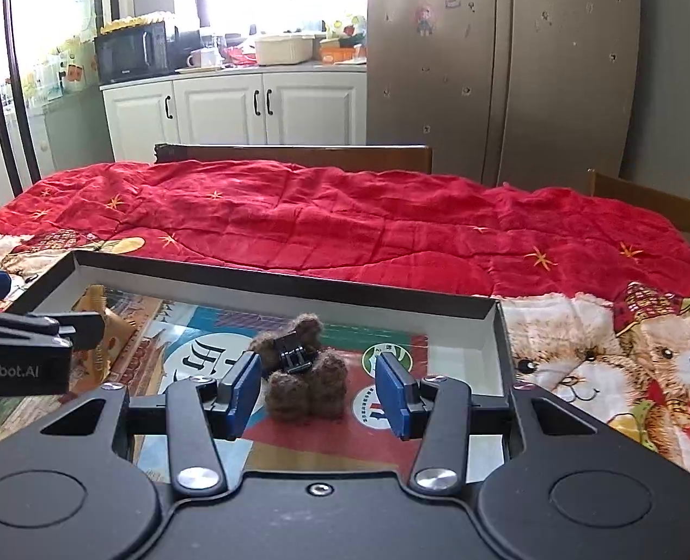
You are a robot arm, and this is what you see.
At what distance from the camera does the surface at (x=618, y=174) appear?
~116 centimeters

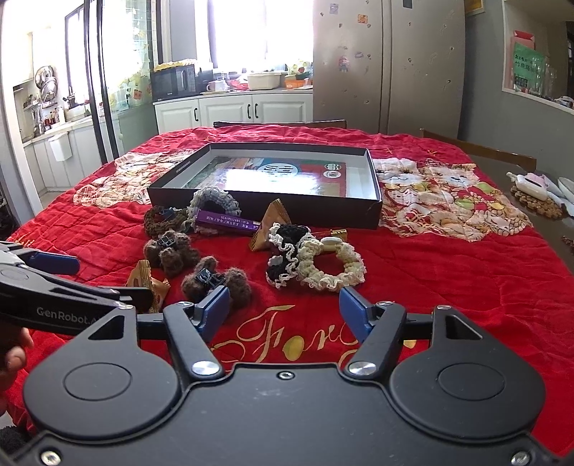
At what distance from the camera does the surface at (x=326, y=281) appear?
~22 centimeters

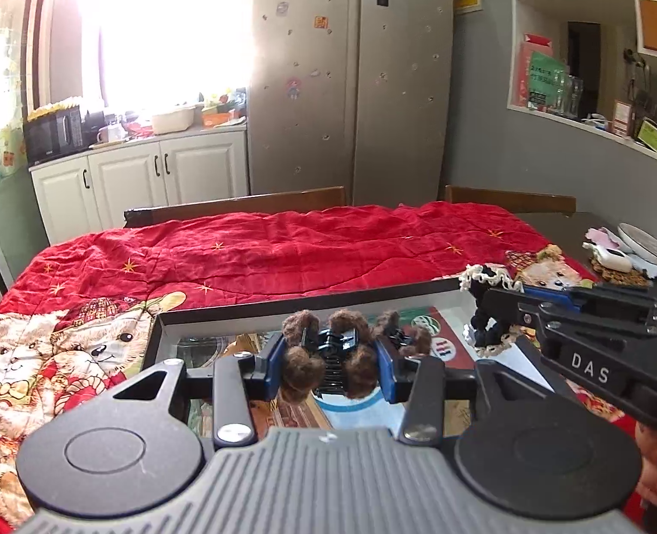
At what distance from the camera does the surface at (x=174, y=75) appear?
~159 centimeters

